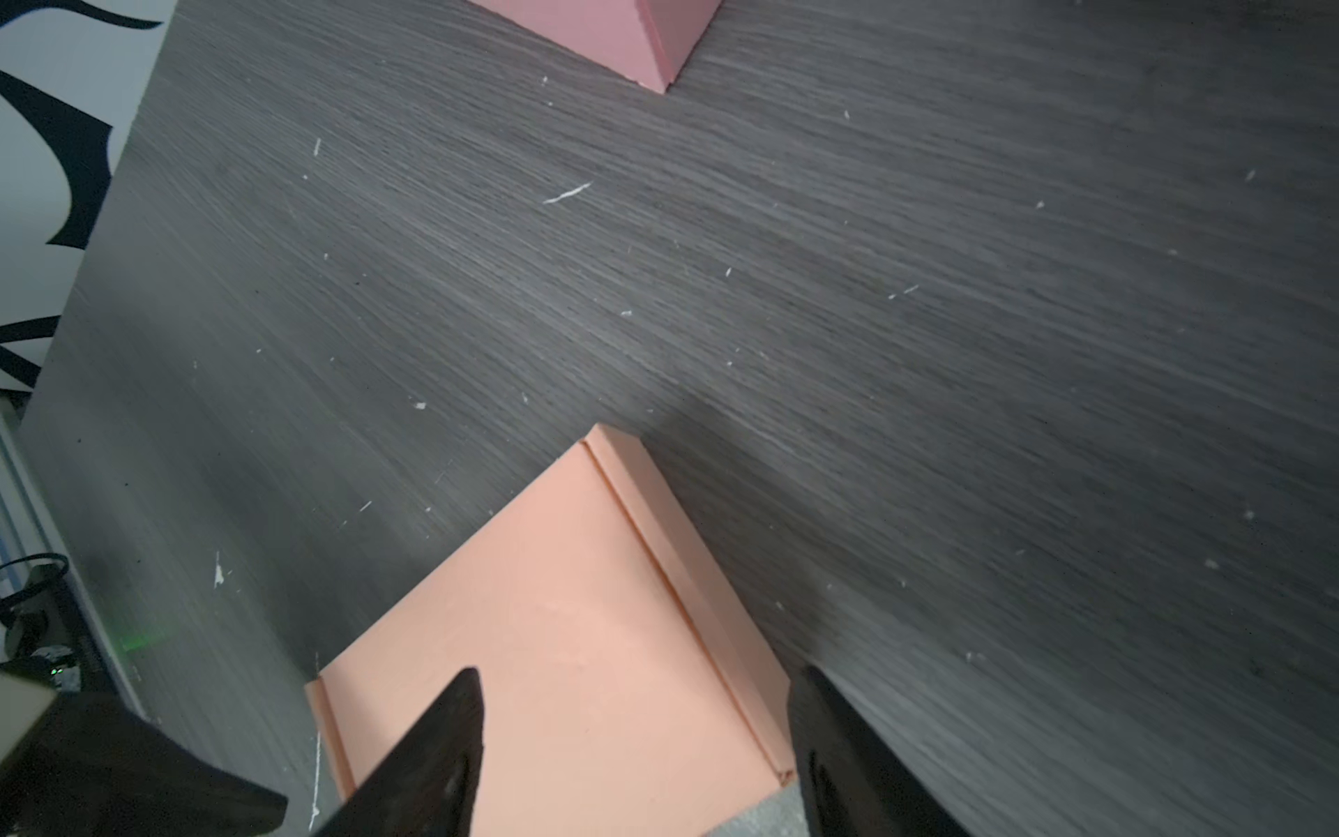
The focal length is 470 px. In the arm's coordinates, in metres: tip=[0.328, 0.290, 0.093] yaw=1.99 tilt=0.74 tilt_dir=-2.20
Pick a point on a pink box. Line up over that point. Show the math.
Pink box: pixel (638, 37)
Spot straight below the gripper: (690, 640)
Gap right in the image ~ -0.017 m
Gap up in the image ~ 0.192 m
Image right, in the arm's axes = (cos(yaw), sin(yaw)) = (cos(1.99), sin(1.99)) = (-0.407, 0.913)
Image up, in the arm's axes = (-sin(yaw), cos(yaw)) = (-0.913, -0.407)
Move = gap right * image right + gap up * image up = -0.017 * (-0.407, 0.913) + 0.192 * (-0.913, -0.407) = (-0.168, -0.094) m
Goal = tip + move = (0.328, 0.290) + (-0.168, -0.094) = (0.160, 0.196) m
Length of the move = sqrt((-0.168)**2 + (-0.094)**2) = 0.193 m
Lined up before moving (within 0.02 m)? 0.193 >= 0.02, so no
